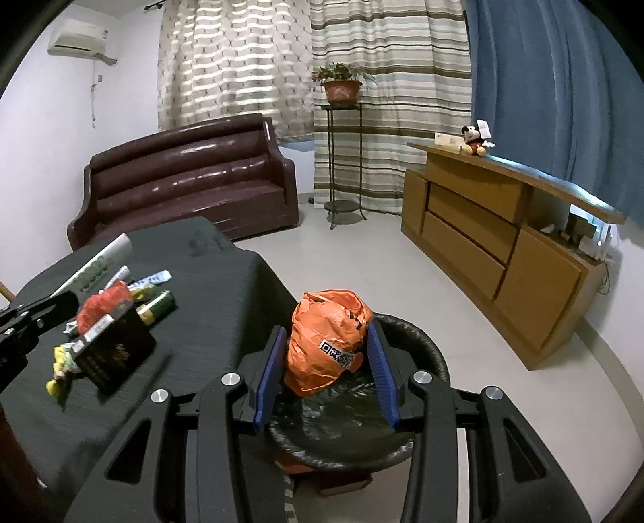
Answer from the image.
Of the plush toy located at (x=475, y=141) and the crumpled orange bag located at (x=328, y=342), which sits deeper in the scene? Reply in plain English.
Looking at the plush toy located at (x=475, y=141) and the crumpled orange bag located at (x=328, y=342), the one further back is the plush toy.
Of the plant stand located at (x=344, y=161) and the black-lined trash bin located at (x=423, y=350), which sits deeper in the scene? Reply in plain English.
Looking at the plant stand located at (x=344, y=161) and the black-lined trash bin located at (x=423, y=350), the one further back is the plant stand.
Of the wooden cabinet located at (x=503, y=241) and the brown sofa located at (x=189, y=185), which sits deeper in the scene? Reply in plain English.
Looking at the wooden cabinet located at (x=503, y=241) and the brown sofa located at (x=189, y=185), the one further back is the brown sofa.
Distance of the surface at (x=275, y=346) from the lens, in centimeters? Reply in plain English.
The surface at (x=275, y=346) is at a depth of 10 cm.
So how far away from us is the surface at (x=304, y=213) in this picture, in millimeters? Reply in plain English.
The camera is separated from the surface at (x=304, y=213) by 2152 mm.
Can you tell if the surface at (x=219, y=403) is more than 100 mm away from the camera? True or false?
False.
